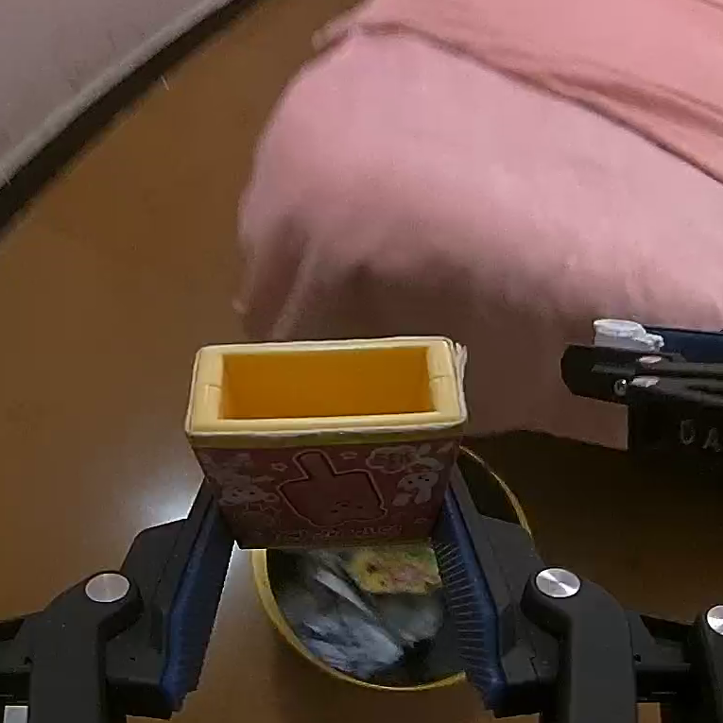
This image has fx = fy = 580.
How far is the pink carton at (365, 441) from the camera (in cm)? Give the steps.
Actual size ≈ 4.0 cm
Edges: (192, 449), (460, 438)
Size in pixels = √((460 - 192)² + (449 - 438)²) = 268 px
Distance from the camera = focal length × actual size / size in pixels = 580 × 4.0 / 268 = 8.7 cm
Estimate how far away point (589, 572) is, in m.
0.708
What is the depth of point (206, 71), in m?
1.349
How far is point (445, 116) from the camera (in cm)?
54.1
